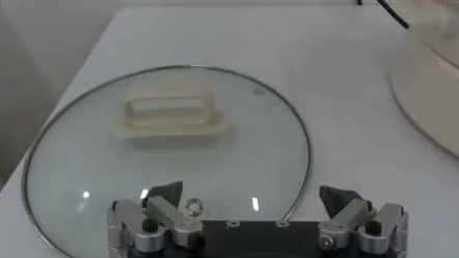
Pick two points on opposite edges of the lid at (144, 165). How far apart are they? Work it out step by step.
Real size ≈ 27.9 cm
Endpoints: (25, 204), (298, 117)
Size in pixels = √((298 − 25)² + (204 − 117)²) = 287 px
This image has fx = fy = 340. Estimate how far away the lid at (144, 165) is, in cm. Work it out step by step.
Depth = focal length × real size ÷ size in pixels = 340 × 27.9 ÷ 287 = 33.1 cm
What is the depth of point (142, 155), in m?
0.336
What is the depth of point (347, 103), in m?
0.412
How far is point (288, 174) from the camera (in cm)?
32.0
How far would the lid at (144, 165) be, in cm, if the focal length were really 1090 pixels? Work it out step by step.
Depth = focal length × real size ÷ size in pixels = 1090 × 27.9 ÷ 287 = 106.0 cm
